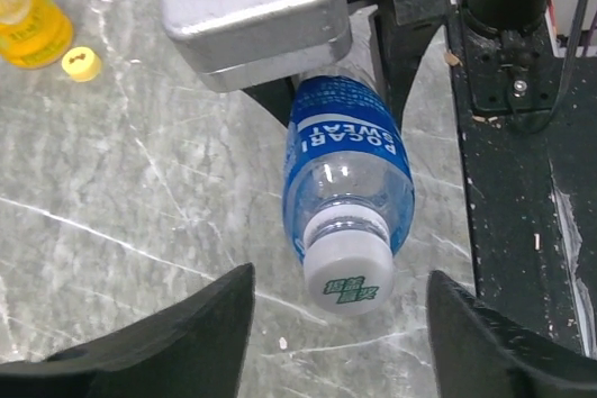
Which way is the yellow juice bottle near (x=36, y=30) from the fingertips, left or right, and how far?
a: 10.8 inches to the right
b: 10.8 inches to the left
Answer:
b
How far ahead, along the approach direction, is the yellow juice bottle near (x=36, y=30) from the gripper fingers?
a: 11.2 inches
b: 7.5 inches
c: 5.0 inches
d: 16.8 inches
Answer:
a
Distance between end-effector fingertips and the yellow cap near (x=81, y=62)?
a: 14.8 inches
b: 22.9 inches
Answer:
a
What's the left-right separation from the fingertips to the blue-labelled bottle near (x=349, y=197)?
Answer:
0.1 inches to the right.
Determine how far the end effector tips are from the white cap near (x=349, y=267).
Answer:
0.6 inches.
